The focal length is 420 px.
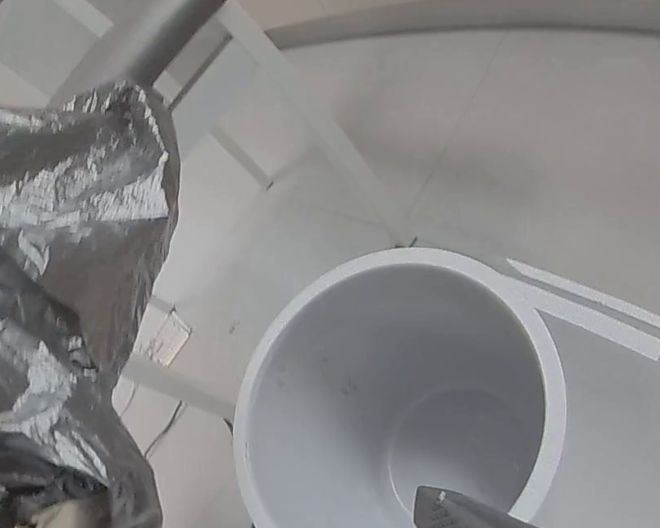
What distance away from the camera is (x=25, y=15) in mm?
741

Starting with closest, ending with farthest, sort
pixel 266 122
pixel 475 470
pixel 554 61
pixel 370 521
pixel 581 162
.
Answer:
1. pixel 370 521
2. pixel 475 470
3. pixel 581 162
4. pixel 554 61
5. pixel 266 122

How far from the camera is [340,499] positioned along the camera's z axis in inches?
14.24

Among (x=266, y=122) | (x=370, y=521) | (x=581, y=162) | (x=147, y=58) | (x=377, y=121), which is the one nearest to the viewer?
(x=147, y=58)

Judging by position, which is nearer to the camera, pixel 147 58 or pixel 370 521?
pixel 147 58

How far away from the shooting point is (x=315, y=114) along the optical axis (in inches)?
17.47

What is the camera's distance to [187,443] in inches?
25.10

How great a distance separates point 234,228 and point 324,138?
46.7cm

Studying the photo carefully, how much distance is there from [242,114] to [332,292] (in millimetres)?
910

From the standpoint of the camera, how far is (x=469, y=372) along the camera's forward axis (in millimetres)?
439

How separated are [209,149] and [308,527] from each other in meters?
1.024

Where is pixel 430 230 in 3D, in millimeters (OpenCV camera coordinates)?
(146, -48, 632)

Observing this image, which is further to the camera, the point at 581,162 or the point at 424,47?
the point at 424,47

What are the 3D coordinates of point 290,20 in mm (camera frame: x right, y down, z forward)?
(-67, -585, 952)

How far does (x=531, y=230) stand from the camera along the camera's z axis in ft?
1.804

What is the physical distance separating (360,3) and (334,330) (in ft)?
2.372

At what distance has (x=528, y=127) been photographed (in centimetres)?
62.5

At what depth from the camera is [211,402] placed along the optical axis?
1.660 ft

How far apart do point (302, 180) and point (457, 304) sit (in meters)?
0.568

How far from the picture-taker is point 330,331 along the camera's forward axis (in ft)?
1.239

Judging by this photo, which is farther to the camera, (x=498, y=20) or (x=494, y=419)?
(x=498, y=20)

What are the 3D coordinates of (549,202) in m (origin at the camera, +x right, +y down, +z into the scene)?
(0.291, -0.081, 0.554)

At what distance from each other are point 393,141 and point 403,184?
10.5 cm
